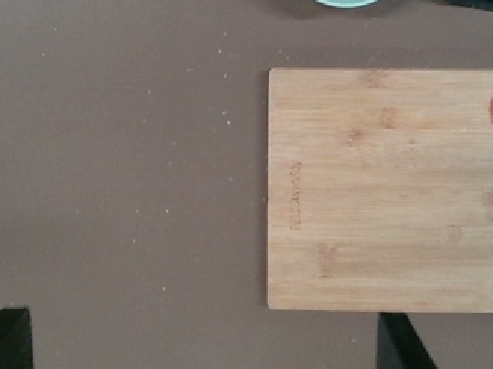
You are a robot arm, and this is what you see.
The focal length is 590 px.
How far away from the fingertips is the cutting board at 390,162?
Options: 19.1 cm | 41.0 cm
41.0 cm

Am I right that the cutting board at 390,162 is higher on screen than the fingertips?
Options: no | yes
yes

